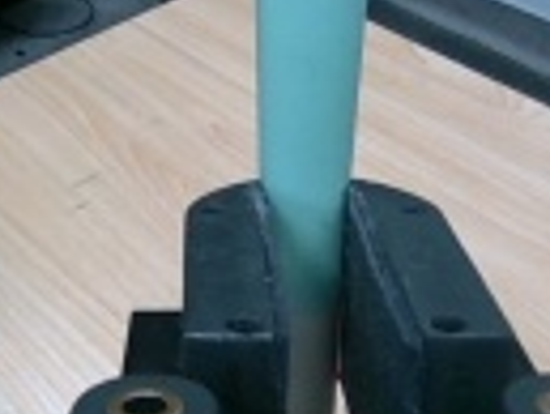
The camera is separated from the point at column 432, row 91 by 26.8 inches.
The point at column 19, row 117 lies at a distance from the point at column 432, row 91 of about 11.8 inches.
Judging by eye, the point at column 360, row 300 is 3.7 inches from the camera.
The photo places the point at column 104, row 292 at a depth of 20.9 inches.
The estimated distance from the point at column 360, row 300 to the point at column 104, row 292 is 17.8 inches.
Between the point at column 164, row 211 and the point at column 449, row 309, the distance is 20.1 inches.
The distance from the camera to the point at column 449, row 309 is 3.2 inches.
